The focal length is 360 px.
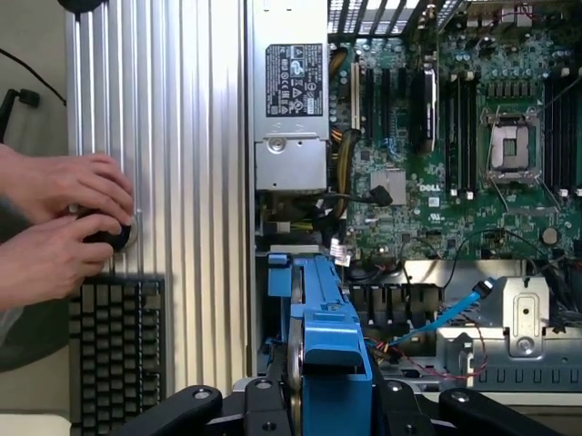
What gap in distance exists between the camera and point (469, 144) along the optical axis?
44.5 cm

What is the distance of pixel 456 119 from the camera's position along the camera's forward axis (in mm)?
437

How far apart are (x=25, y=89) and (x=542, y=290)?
1737 mm

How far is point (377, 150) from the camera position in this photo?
1.515 ft

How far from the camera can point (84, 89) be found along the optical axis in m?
0.496

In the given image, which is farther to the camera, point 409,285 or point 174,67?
point 174,67

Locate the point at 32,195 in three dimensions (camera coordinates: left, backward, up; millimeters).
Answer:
(303, -415, 31)

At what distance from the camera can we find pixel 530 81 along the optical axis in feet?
1.472

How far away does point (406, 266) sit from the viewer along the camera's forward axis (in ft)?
1.566

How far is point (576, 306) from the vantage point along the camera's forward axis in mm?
456

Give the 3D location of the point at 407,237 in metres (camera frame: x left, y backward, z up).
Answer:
(-0.152, -0.462, -0.020)

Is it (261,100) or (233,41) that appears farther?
(233,41)

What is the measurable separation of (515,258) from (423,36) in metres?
0.300

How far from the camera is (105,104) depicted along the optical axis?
1.628 feet

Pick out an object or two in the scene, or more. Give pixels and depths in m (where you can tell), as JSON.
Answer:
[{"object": "keyboard", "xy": [113, 350], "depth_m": 0.466}, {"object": "blue cable", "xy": [455, 308]}]

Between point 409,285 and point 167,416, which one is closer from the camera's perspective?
point 167,416

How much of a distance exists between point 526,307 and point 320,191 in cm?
25.6
